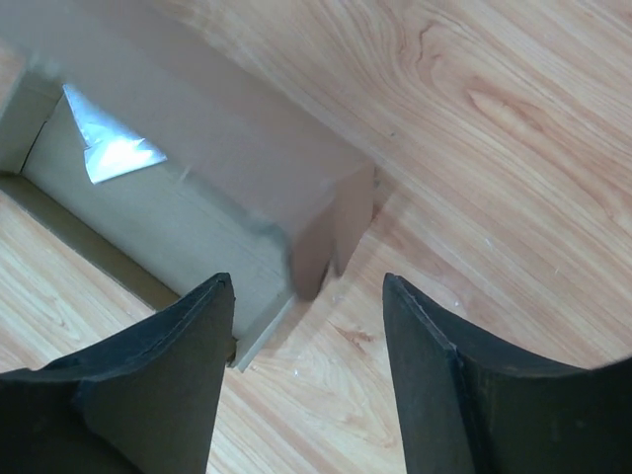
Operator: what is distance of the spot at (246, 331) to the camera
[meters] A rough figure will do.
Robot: Roughly 0.27 m
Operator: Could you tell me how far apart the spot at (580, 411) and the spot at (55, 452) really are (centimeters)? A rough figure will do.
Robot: Roughly 6 cm
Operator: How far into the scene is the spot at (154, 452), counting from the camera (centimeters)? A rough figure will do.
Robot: Roughly 8 cm
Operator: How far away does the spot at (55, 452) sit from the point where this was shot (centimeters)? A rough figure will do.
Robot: Roughly 5 cm
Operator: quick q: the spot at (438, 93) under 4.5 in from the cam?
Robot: No
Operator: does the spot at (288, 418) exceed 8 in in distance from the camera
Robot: Yes
